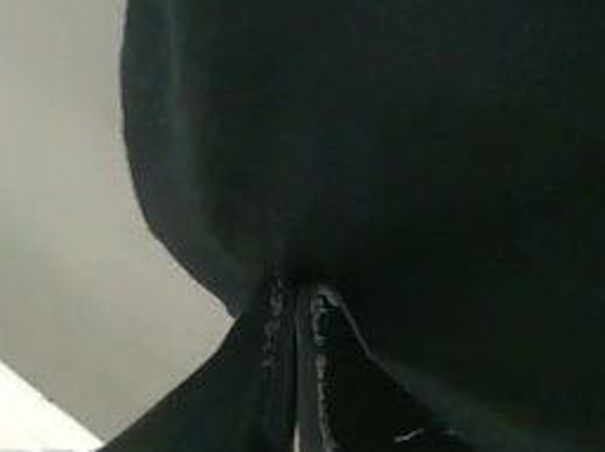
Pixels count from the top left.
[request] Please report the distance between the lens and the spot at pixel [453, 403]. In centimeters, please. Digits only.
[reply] 13.8
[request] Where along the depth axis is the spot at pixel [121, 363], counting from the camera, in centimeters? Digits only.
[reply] 22.0
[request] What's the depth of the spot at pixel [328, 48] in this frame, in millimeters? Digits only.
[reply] 117
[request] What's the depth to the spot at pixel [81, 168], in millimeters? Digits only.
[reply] 182
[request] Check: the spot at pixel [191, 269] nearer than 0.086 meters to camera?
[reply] No
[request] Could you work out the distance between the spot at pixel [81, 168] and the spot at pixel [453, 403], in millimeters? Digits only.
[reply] 88
